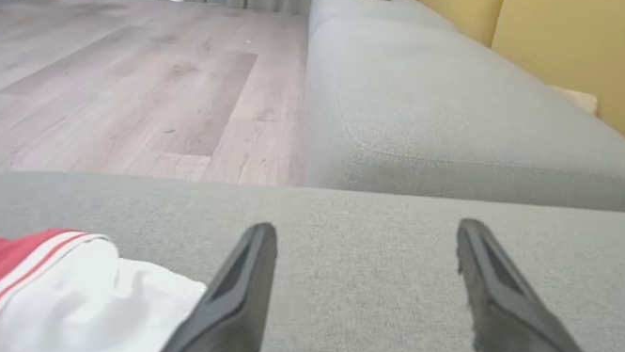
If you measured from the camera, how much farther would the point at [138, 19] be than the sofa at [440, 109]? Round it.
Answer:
210 centimetres
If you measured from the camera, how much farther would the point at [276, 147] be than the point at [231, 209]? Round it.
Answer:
101 centimetres
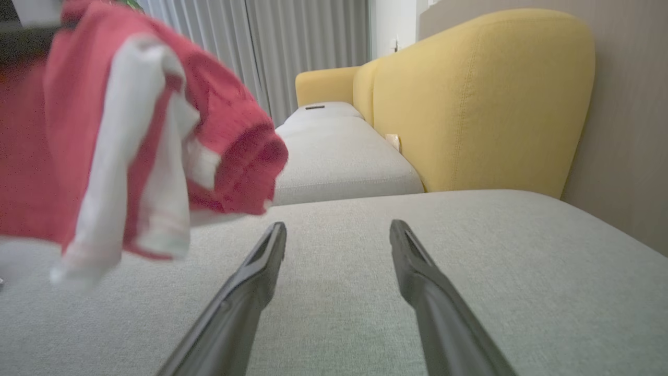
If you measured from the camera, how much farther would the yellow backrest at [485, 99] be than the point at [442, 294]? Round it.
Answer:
44 centimetres
